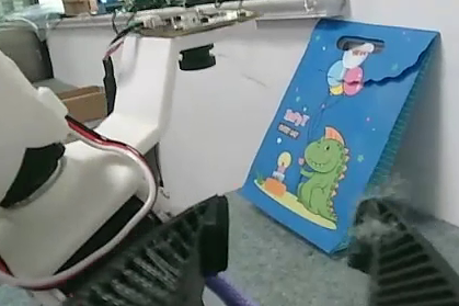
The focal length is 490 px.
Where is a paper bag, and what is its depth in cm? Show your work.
Position in the image: (347, 135)
Edges: (290, 229), (383, 27)
Span in pixels = sqrt((383 - 290)**2 + (229 - 27)**2) = 222 px
True span ~ 25.9 cm
Depth = focal length * true span / span in pixels = 490 * 25.9 / 222 = 57.2 cm
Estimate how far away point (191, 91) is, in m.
1.07
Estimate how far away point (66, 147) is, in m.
0.16
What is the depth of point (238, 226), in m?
0.62
